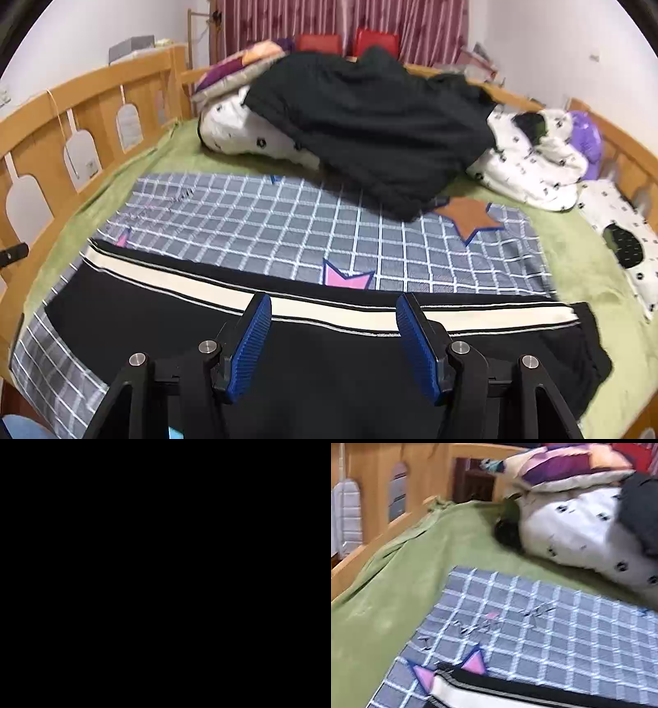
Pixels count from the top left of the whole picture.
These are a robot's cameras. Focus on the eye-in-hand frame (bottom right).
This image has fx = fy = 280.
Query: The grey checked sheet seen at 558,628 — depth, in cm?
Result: 48.0 cm from the camera.
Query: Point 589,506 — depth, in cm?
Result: 62.6 cm from the camera.
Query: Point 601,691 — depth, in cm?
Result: 36.2 cm from the camera.
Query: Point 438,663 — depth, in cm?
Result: 38.1 cm from the camera.
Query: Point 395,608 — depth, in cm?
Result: 48.2 cm from the camera.
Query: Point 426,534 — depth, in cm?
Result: 78.9 cm from the camera.
